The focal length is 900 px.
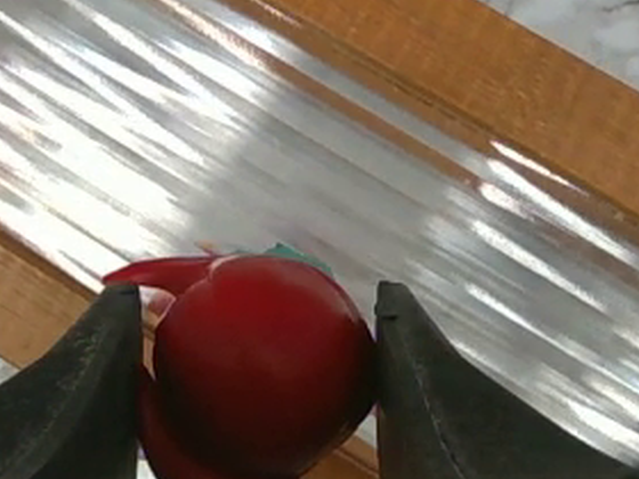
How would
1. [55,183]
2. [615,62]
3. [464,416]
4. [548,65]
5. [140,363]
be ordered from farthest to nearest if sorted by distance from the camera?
[615,62], [55,183], [548,65], [140,363], [464,416]

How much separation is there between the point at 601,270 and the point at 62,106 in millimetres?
110

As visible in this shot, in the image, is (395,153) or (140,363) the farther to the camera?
(395,153)

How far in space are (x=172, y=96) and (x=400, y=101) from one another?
0.147 ft

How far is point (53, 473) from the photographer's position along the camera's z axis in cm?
7.9

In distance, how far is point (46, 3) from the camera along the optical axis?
175 millimetres

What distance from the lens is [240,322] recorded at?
0.397ft

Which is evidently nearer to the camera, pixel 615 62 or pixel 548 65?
pixel 548 65

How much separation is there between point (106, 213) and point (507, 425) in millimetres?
115

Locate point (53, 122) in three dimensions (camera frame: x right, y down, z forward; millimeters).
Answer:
(-54, -24, 179)

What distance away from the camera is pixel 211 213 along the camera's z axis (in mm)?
181

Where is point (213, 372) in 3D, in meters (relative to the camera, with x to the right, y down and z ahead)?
(-0.014, 0.018, 0.120)

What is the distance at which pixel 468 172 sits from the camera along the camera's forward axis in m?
0.170

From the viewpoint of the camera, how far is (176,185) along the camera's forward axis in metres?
0.179

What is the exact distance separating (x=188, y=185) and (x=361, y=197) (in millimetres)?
35

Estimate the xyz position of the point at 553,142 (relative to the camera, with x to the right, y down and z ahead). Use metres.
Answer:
(0.042, -0.017, 0.160)

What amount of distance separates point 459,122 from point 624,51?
1.009 feet

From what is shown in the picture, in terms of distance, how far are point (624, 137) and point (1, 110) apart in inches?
4.76

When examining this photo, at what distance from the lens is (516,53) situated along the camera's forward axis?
0.160 metres

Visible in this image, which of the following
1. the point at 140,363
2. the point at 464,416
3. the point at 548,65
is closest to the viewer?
the point at 464,416

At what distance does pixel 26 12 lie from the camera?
0.578 ft

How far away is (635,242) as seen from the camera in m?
0.167

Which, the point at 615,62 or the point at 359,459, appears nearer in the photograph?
the point at 359,459
